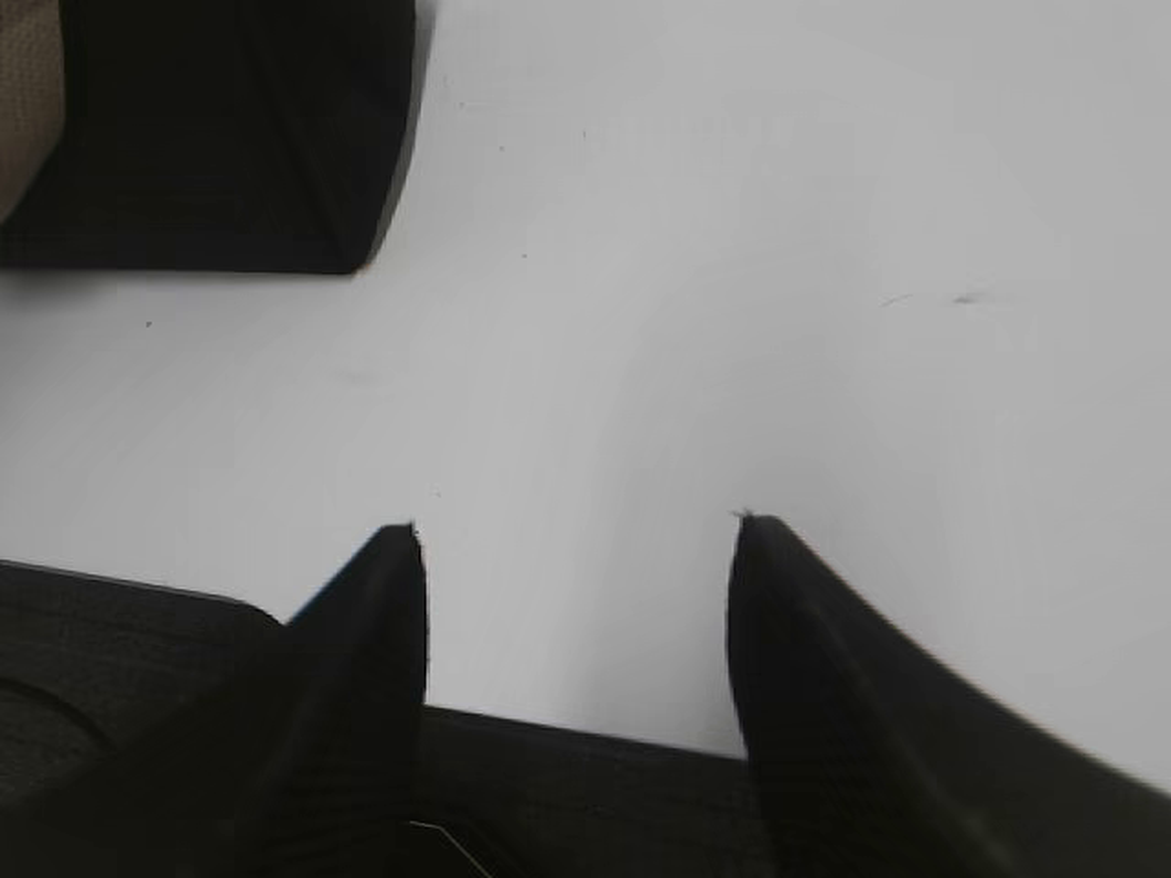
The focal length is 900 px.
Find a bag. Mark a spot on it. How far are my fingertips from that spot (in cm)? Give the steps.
Where the fingertips would meet: at (580, 594), depth ≈ 12.1 cm
Bag: at (220, 128), depth ≈ 30.0 cm
Forward = object depth - fingertip depth = 30.0 - 12.1 = 17.9 cm
Right of the fingertips ≈ -12.1 cm
Down from the fingertips ≈ -11.7 cm
Distance = sqrt(forward^2 + right^2 + down^2) = sqrt(17.9^2 + (-12.1)^2 + (-11.7)^2) = 24.6 cm
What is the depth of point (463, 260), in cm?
36.2
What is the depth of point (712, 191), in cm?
37.0
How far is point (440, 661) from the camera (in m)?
0.30
